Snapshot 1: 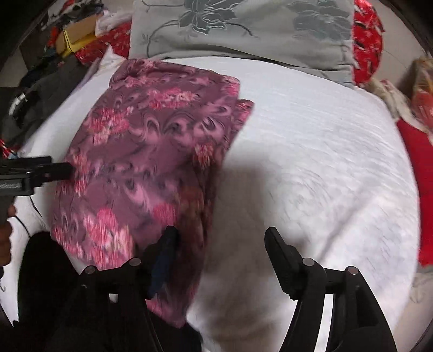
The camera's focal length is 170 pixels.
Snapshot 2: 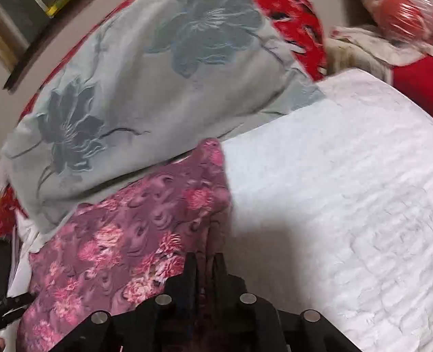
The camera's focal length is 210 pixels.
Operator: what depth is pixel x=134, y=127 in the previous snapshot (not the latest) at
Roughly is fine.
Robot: Estimated at 147 mm.
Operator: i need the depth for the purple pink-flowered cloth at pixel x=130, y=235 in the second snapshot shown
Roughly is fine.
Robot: Maybe 169 mm.
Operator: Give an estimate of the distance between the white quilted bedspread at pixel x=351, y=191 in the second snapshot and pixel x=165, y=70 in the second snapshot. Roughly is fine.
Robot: About 248 mm apart.
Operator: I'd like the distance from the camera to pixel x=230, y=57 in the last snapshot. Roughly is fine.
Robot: Approximately 238 mm.
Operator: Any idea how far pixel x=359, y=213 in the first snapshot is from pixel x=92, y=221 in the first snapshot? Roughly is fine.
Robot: Just about 267 mm.
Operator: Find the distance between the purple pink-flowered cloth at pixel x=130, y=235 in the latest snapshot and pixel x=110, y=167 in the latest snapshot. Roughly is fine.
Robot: approx 164 mm
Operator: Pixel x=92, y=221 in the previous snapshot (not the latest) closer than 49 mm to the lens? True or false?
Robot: false
